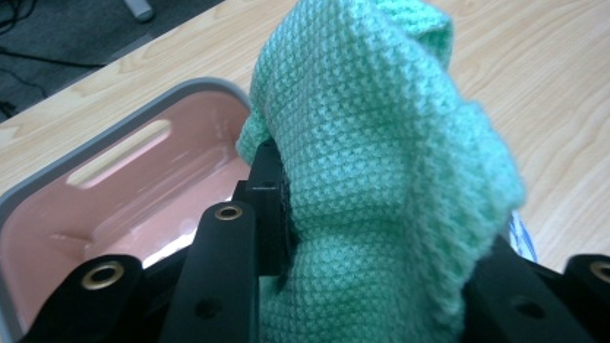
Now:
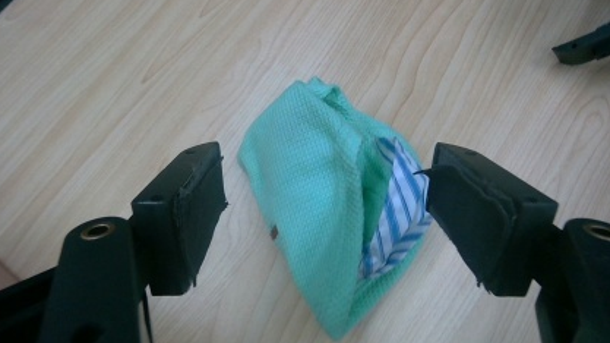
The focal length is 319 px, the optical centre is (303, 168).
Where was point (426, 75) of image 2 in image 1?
[607, 133]
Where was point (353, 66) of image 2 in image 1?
[549, 108]
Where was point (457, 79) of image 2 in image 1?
out of view
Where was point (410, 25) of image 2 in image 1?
[600, 93]
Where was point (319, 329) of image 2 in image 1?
hidden
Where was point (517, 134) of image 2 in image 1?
out of view
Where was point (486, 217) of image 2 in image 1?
on the gripper
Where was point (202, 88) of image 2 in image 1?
hidden
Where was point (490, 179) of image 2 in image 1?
on the gripper
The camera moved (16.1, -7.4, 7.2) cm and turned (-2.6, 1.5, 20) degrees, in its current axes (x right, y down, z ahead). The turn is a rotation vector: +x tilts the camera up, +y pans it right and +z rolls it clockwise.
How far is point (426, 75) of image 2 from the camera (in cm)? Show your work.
Match in image 1: (607, 133)
Lens distortion: small
Corrected for the turn = (607, 133) rotated by (2.6, -1.5, -20) degrees = (563, 20)
Shift in x = 563 - 426 = 137 px
Pixels from centre = 563 - 303 = 260 px
Depth = (focal length × move right - pixels from centre × move ahead) / shift = (319 × 16.1 - 260 × 7.2) / 137 = (5135.9 - 1872) / 137 = 3263.9 / 137 = 23.8 cm
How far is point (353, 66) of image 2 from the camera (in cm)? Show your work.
Match in image 1: (549, 108)
Lens distortion: small
Corrected for the turn = (549, 108) rotated by (2.6, -1.5, -20) degrees = (502, 15)
Shift in x = 502 - 353 = 149 px
Pixels from centre = 502 - 303 = 199 px
Depth = (focal length × move right - pixels from centre × move ahead) / shift = (319 × 16.1 - 199 × 7.2) / 149 = (5135.9 - 1432.8) / 149 = 3703.1 / 149 = 24.9 cm
